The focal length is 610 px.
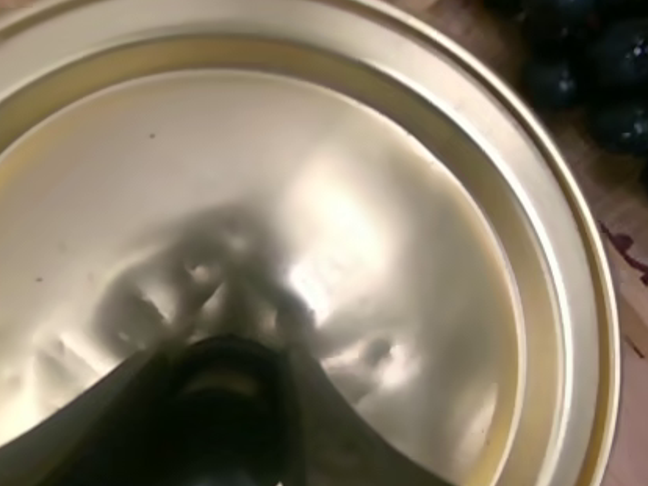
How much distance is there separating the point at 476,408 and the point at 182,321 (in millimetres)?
78

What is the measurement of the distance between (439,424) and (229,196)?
0.079 metres

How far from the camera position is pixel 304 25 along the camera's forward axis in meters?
0.145

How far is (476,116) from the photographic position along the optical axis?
150mm

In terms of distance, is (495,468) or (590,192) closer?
(495,468)

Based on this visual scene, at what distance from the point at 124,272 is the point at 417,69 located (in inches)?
3.43

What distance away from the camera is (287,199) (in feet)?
0.495

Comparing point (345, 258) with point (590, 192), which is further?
point (590, 192)

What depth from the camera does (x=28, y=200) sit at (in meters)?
0.145

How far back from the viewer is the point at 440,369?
0.516 feet

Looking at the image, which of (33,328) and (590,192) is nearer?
(33,328)

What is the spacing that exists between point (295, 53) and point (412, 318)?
0.236 ft

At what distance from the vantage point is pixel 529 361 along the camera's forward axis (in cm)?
15.9

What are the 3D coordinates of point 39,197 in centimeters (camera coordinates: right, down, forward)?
(-7.0, -1.1, 14.5)

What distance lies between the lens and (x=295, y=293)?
0.153 m

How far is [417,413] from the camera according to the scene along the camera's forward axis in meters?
0.157

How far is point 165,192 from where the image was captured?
14.8 centimetres

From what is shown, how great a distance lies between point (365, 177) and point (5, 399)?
0.105 meters

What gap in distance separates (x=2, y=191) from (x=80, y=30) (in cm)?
4.4

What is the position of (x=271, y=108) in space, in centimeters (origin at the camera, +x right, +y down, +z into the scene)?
(-1.3, -3.3, 14.9)

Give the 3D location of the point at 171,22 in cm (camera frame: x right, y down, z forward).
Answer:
(-3.6, -5.3, 14.2)
